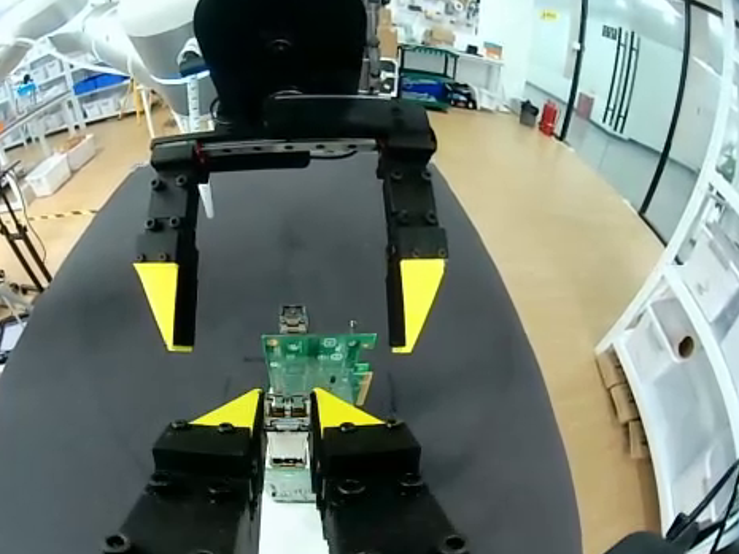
How far off is pixel column 83, row 440 from whoever took this picture? Roughly is fine. -> 214 millimetres
camera to pixel column 434, row 389 distance pls
Roughly is fine. -> 324 millimetres
What's the range from the camera to pixel column 67, row 305? Roughly is fine. -> 326 millimetres
From this vantage point, how far off is pixel column 105, row 235? Roughly is fine. -> 437 millimetres
Measured from the camera, is pixel column 269, row 50 farther than pixel column 212, row 238? (Y/N) -> N
